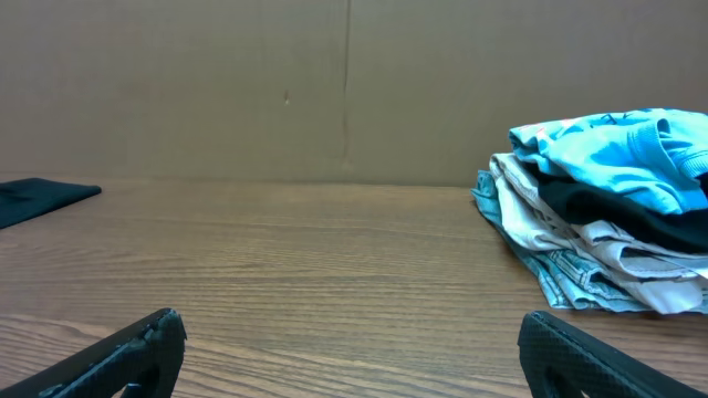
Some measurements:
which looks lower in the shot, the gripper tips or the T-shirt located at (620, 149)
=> the gripper tips
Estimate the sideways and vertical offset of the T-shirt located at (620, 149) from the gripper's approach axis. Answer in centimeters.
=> 23.7 centimeters to the right / 2.1 centimeters down
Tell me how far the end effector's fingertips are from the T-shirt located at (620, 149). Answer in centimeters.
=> 33.4 centimeters
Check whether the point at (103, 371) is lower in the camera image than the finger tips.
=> yes
